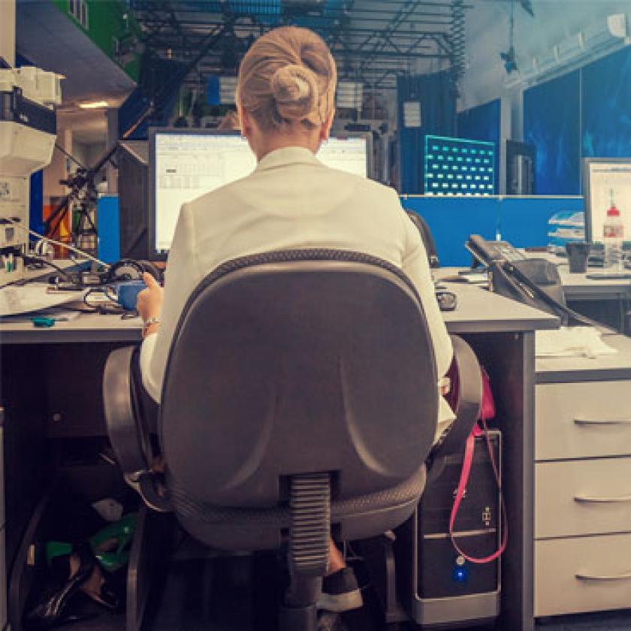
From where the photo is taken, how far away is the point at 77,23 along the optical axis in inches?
225

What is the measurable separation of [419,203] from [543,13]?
510cm

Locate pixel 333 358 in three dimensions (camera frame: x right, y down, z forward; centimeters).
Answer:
(2, 6, 90)

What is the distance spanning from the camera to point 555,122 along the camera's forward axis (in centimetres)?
744

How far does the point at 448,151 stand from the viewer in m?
3.81

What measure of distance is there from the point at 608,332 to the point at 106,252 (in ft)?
7.13

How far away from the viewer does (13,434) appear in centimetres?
153

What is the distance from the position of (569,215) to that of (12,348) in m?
2.59

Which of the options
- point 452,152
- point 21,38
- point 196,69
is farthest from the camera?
point 196,69

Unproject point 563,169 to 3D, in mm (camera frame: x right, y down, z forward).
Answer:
(2571, -1518, 7320)

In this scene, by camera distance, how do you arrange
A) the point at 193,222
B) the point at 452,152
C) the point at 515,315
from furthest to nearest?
1. the point at 452,152
2. the point at 515,315
3. the point at 193,222

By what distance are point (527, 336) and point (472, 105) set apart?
8784 mm

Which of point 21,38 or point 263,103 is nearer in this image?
point 263,103

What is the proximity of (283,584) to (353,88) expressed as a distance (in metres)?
7.39

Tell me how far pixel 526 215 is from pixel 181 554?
2.46m

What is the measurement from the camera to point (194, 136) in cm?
188

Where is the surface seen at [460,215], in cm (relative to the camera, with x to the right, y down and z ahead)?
(74, -51, 358)

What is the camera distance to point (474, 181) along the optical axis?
13.0 feet

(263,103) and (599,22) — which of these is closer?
(263,103)

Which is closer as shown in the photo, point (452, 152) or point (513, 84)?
point (452, 152)

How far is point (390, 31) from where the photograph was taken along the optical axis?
27.4 feet

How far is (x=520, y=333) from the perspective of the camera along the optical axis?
5.01ft

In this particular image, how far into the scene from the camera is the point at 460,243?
3.60 m
